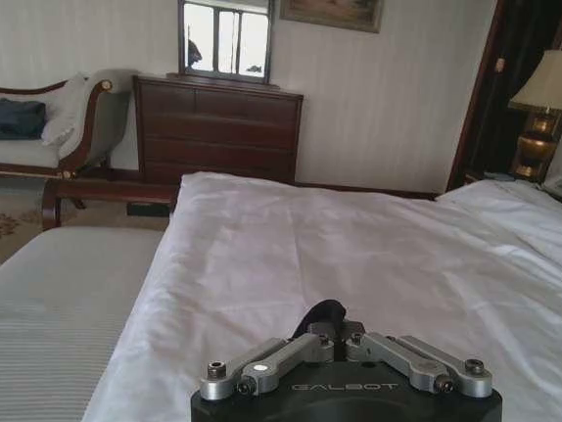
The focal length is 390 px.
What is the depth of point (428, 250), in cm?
111.1
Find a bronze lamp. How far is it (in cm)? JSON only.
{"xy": [555, 92], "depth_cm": 208.7}
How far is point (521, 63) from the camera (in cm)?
309.9
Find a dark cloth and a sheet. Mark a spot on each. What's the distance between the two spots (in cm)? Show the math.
Dark cloth: at (20, 117), depth ≈ 247.8 cm
Sheet: at (253, 250), depth ≈ 96.3 cm
Offset across the image ≈ 192.2 cm
Depth offset = 247.8 − 96.3 = 151.5 cm
Distance = √(offset across the image² + depth offset²) = √(192.2² + 151.5²) = 244.7 cm
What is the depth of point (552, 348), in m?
0.747
